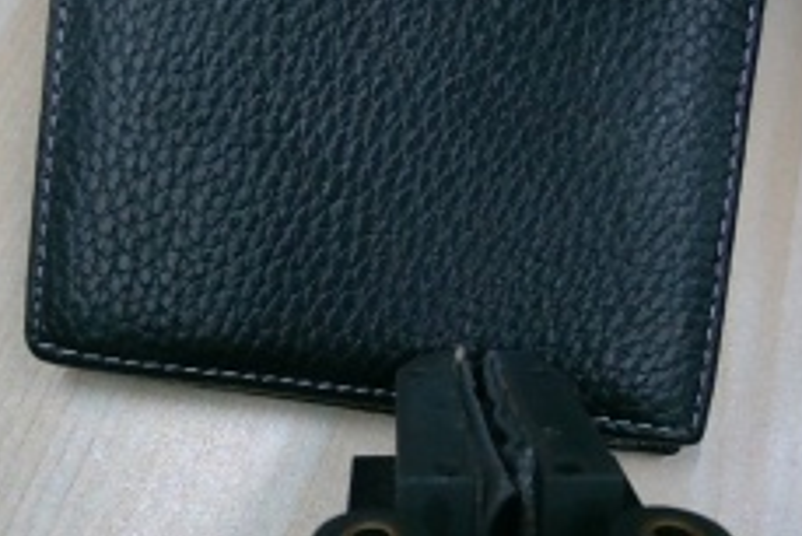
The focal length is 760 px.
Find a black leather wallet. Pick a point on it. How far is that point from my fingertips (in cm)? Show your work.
Where the fingertips would meet: at (478, 411), depth ≈ 11.4 cm
Black leather wallet: at (390, 155), depth ≈ 11.3 cm
Forward = object depth - fingertip depth = 11.3 - 11.4 = -0.1 cm
Right of the fingertips ≈ -1.3 cm
Down from the fingertips ≈ -3.8 cm
Distance = sqrt(forward^2 + right^2 + down^2) = sqrt((-0.1)^2 + (-1.3)^2 + (-3.8)^2) = 4.0 cm
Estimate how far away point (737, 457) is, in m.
0.12
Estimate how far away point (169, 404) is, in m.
0.12
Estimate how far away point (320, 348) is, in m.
0.11
